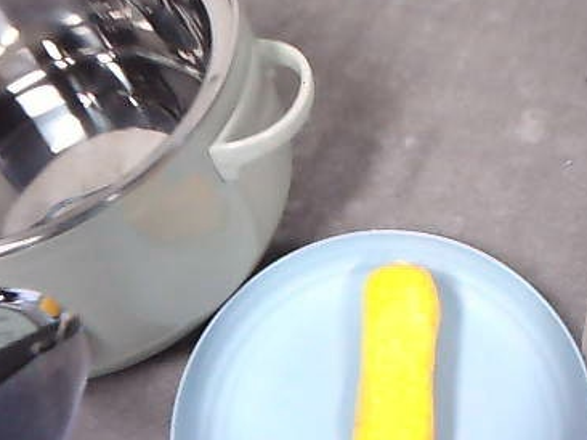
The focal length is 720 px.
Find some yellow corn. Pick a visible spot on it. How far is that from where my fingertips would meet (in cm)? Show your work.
Where the fingertips would meet: pixel (340, 335), depth ~ 13.4 cm
Yellow corn: pixel (401, 302), depth ~ 35.2 cm
Ahead = object depth - fingertip depth = 35.2 - 13.4 = 21.8 cm
Right of the fingertips ~ 2.9 cm
Down from the fingertips ~ 2.6 cm
Straight-line distance = sqrt(ahead**2 + right**2 + down**2) = sqrt(21.8**2 + 2.9**2 + 2.6**2) = 22.1 cm
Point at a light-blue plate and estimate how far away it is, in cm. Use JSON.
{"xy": [262, 418], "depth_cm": 36.5}
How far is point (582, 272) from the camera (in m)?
0.393
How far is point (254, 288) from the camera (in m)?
0.388
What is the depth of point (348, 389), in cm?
36.8
